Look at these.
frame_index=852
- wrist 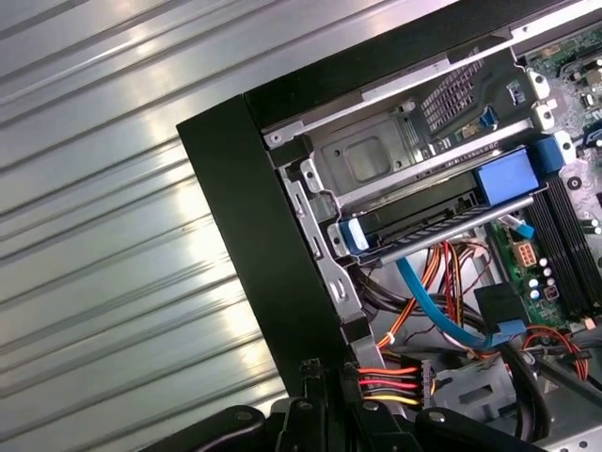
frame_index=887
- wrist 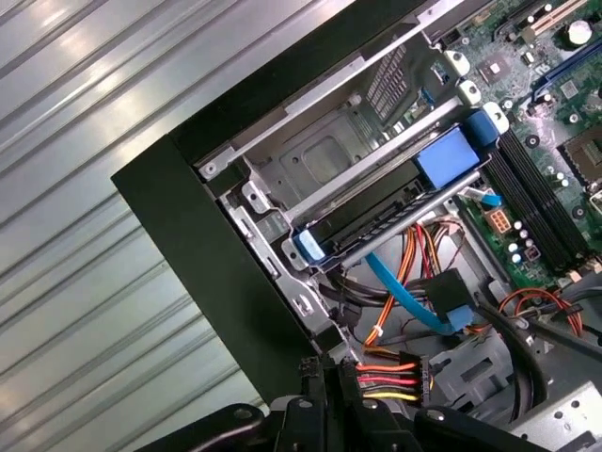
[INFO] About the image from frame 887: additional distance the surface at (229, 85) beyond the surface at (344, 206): 15.5 centimeters.
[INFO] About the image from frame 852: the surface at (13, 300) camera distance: 36.4 centimeters.
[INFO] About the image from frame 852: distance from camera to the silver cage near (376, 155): 34.6 centimeters.
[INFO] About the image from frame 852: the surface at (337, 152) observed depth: 34.8 centimeters.
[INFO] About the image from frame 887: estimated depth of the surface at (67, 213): 36.0 centimeters.
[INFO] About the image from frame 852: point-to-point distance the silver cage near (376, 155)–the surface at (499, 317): 23.7 centimeters.
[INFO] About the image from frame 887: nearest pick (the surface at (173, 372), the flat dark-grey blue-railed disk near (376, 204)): The flat dark-grey blue-railed disk near (376, 204).
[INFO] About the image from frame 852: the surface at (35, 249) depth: 36.2 centimeters.
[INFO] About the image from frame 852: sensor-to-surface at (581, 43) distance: 32.3 centimeters.
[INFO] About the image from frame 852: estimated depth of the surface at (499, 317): 13.2 centimeters.
